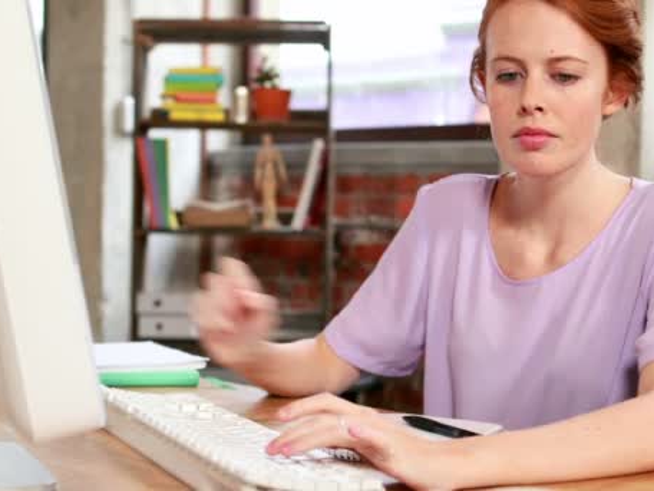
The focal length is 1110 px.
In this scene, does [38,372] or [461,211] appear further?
[461,211]

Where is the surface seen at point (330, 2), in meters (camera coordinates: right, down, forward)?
(0.01, -0.94, 4.30)

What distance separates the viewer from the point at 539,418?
146 centimetres

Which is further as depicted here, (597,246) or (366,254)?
(366,254)

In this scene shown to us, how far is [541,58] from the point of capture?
137 centimetres

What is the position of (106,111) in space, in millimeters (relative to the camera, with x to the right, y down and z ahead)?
(-804, -490, 4088)

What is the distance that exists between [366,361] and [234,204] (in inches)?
92.2

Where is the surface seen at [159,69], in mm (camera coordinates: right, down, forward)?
(-646, -679, 4322)

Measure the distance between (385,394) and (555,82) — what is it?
2.51m

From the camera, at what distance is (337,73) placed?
4309 millimetres

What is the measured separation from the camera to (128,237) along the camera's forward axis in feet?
13.9

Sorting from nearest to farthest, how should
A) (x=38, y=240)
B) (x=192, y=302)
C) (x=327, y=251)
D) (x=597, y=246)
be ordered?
(x=38, y=240)
(x=192, y=302)
(x=597, y=246)
(x=327, y=251)

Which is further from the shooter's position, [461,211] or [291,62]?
[291,62]

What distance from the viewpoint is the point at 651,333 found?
1.23 metres

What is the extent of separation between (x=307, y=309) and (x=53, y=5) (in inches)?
58.7

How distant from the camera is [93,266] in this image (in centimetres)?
414

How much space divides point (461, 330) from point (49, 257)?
0.98m

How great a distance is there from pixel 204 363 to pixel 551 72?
60 cm

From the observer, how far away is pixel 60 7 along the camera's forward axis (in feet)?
13.8

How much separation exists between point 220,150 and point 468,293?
3110 millimetres

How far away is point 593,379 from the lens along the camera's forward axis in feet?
4.62

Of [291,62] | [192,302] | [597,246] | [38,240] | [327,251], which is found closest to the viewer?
[38,240]

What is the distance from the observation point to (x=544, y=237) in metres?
1.50
